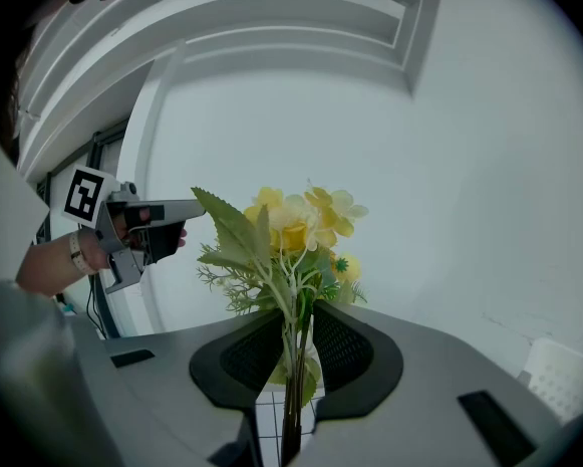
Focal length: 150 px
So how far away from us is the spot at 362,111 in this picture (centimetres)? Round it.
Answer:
37
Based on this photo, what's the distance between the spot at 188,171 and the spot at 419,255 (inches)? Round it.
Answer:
31
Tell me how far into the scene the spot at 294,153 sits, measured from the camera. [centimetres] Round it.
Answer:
38
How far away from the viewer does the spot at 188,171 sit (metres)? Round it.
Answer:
0.38
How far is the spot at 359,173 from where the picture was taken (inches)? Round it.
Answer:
15
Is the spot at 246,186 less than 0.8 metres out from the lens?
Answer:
yes
